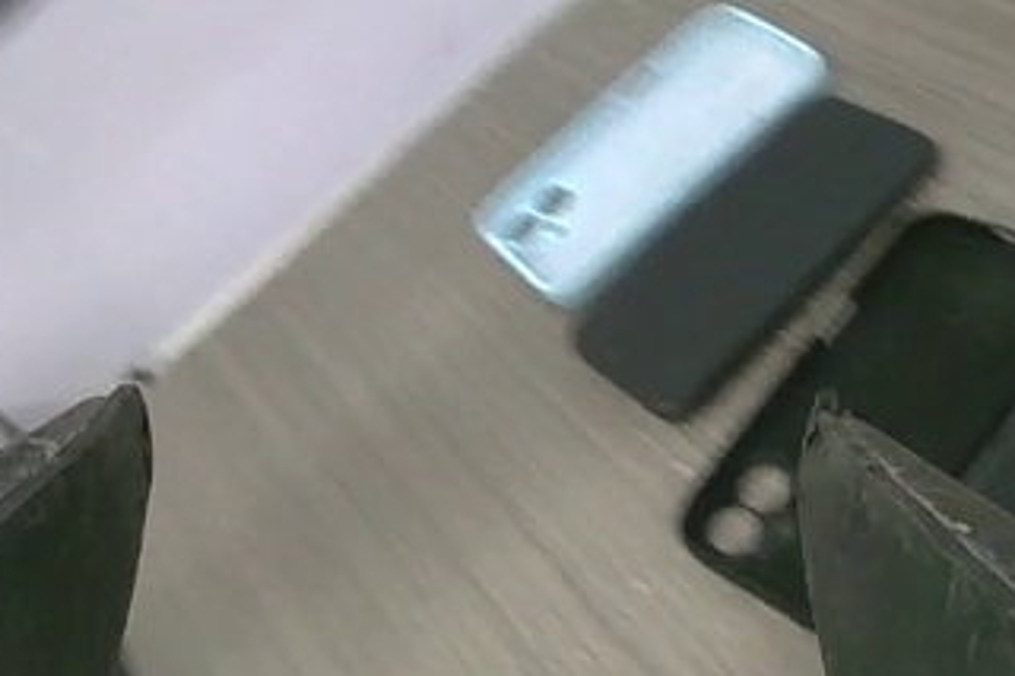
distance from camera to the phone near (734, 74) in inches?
23.1
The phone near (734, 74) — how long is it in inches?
6.1
